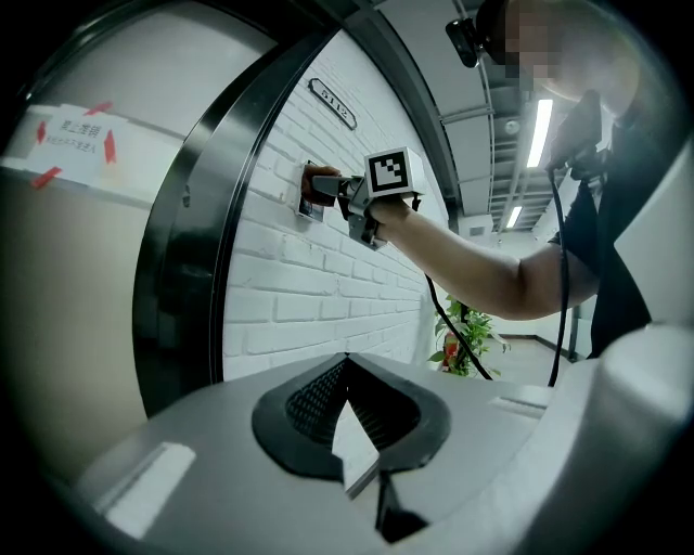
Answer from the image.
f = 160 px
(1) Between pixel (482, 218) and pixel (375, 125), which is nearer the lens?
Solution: Pixel (375, 125).
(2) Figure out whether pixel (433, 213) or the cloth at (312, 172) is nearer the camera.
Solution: The cloth at (312, 172).
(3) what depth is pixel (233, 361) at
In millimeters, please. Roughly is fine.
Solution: 248 millimetres.
